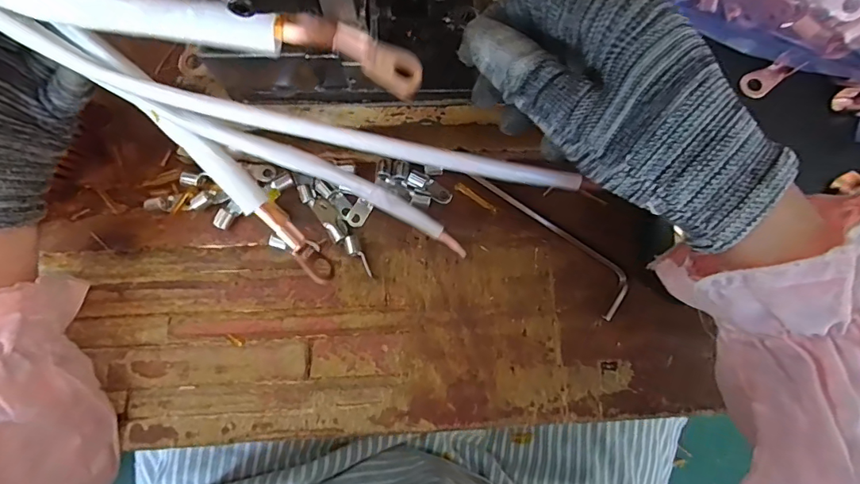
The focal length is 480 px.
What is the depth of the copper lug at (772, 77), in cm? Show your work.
Endpoints: (747, 97), (807, 61)
True span ≈ 4.8 cm
Span in pixels = √((807 − 747)² + (97 − 61)²) = 70 px
Distance from the camera = focal length × true span / span in pixels = 480 × 4.8 / 70 = 32.9 cm
